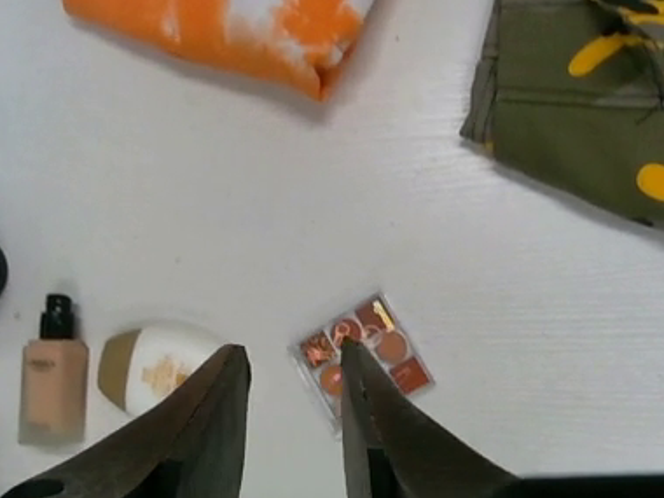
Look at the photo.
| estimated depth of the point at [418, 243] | 0.428m |
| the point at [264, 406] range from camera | 0.438m |
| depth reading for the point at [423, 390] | 0.418m |
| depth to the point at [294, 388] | 0.435m |
